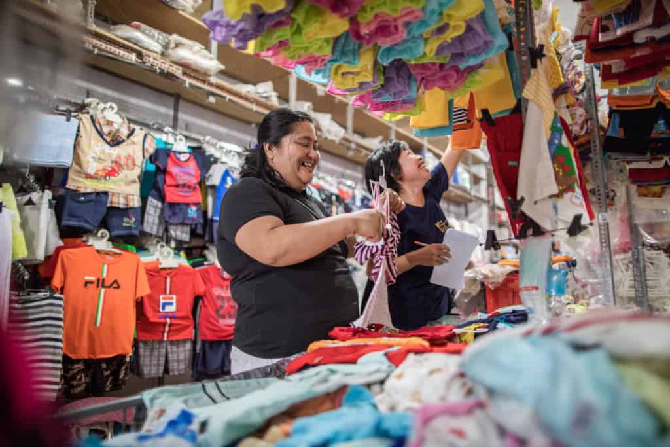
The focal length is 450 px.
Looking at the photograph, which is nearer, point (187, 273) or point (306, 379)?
point (306, 379)

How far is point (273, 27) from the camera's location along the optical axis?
1043 mm

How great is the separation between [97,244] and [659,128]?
3274mm

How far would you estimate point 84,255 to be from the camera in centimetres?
269

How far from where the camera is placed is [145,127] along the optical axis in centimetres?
350

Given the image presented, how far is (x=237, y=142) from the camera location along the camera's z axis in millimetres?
4266

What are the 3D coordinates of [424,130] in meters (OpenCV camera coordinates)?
(0.34, -0.36, 1.72)

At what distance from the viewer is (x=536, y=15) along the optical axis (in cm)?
158

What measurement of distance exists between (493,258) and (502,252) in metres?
0.31

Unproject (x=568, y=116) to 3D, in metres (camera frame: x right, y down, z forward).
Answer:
(0.94, -0.43, 1.79)

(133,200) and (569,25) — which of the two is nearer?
(133,200)

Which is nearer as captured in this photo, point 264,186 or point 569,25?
point 264,186

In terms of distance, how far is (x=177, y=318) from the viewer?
311 cm

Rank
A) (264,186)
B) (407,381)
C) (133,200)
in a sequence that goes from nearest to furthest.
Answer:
(407,381)
(264,186)
(133,200)

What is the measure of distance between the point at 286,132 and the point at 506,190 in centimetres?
74

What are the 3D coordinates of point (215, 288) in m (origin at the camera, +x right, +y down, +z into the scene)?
(-0.88, 0.48, 3.28)

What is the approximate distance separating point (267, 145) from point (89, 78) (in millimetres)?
2413

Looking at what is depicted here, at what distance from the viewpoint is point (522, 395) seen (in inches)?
19.9

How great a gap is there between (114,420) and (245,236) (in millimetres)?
527

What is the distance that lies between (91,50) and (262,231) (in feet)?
7.07

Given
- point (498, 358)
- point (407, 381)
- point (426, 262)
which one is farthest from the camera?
point (426, 262)

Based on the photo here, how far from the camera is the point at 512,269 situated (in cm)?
233

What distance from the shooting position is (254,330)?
1321 millimetres
